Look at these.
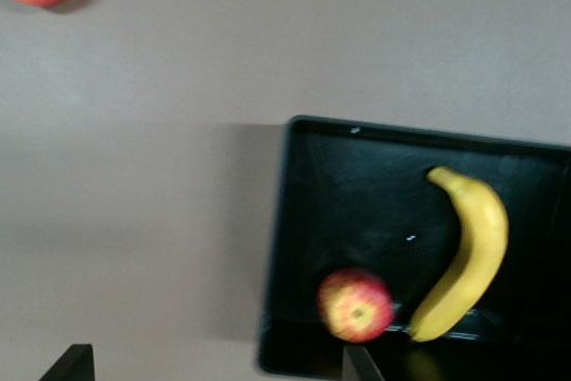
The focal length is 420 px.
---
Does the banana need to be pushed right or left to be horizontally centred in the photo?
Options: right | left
left
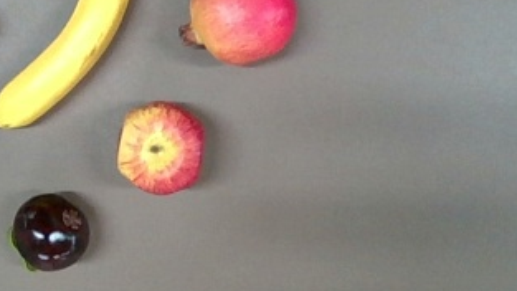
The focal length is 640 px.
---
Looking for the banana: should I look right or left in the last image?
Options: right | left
left
